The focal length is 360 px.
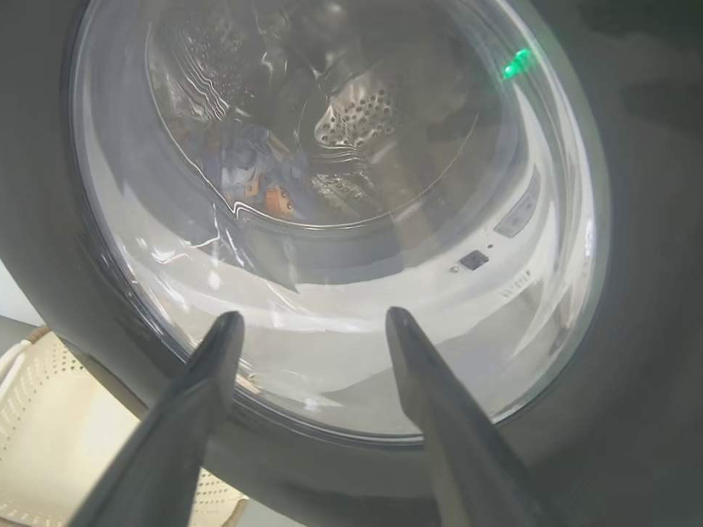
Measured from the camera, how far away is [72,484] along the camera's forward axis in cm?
40.1

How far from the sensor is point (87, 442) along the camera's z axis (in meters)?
0.434

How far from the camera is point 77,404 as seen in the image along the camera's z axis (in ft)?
1.455

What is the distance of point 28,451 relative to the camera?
1.267 feet

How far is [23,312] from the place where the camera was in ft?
1.241

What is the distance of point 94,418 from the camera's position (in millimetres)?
452

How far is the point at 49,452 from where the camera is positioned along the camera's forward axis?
0.402 meters
